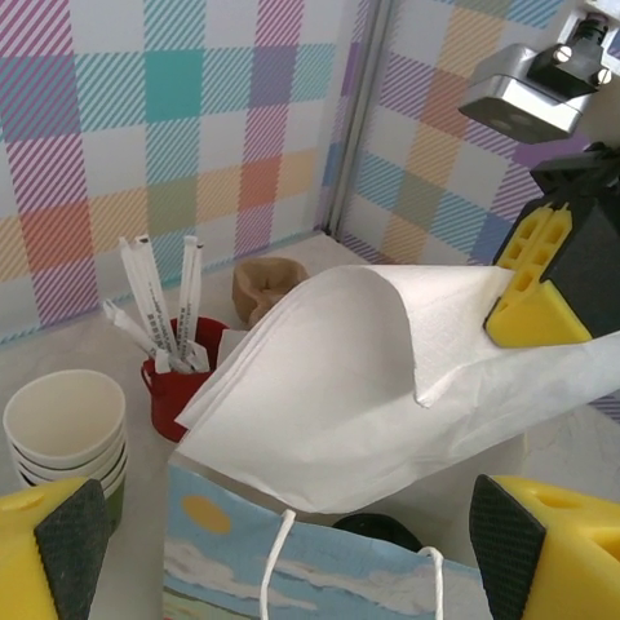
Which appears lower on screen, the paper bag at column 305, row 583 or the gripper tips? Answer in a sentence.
In the image, the paper bag at column 305, row 583 appears lower than the gripper tips.

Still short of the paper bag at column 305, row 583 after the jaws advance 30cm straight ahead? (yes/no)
no

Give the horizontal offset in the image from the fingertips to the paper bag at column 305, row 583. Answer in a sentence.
To be in line with the paper bag at column 305, row 583, the fingertips should slide 1.1cm right.

